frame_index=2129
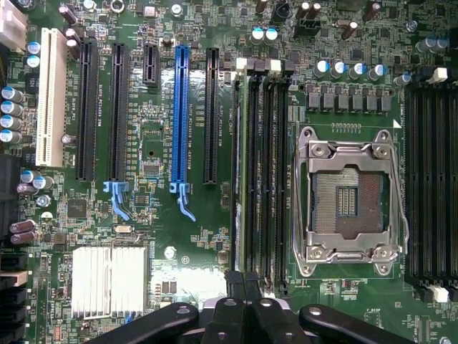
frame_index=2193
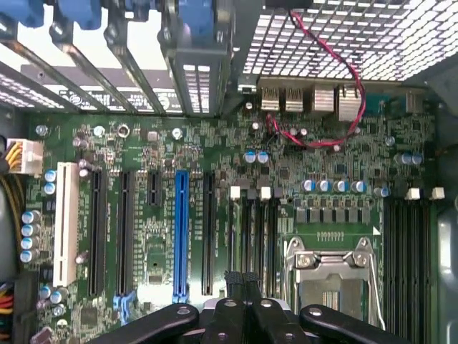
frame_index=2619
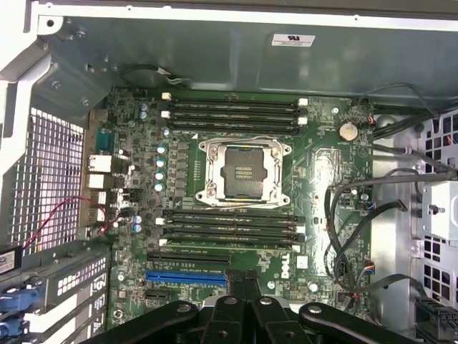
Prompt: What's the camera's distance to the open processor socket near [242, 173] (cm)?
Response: 31.4

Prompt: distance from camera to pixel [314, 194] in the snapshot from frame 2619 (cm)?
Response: 31.3

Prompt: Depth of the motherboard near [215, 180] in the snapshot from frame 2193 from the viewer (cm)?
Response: 21.8

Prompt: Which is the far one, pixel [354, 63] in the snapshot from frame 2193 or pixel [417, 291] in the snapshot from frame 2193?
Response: pixel [417, 291] in the snapshot from frame 2193

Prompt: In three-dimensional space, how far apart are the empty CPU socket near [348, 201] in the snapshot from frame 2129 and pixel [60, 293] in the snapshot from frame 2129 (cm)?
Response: 20.4

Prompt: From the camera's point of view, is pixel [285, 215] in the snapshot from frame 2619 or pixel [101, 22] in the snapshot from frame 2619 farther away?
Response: pixel [285, 215] in the snapshot from frame 2619

